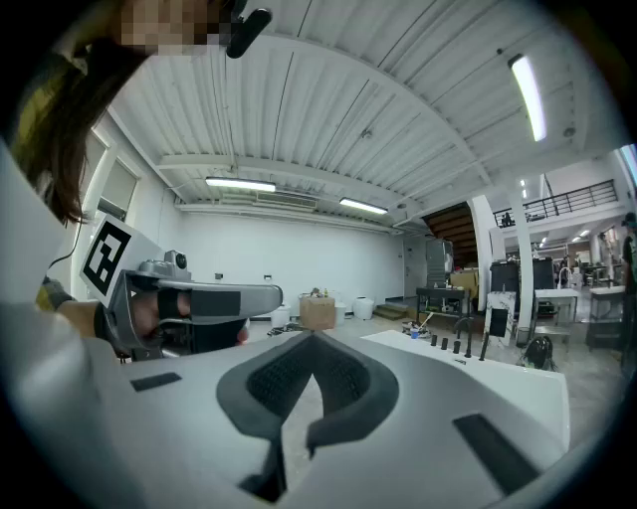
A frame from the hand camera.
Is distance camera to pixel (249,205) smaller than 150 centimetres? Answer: No.
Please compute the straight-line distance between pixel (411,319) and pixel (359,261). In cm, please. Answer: About 206 centimetres.
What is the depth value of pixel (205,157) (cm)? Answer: About 168 centimetres.
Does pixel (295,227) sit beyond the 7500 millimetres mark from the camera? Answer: No.
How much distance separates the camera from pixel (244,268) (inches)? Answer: About 126 inches.
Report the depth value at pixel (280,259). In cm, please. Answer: About 350 centimetres.
